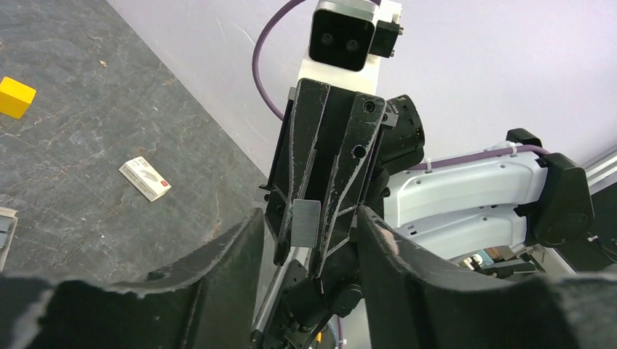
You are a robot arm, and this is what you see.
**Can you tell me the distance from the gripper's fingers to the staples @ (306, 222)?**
around 0.004 metres

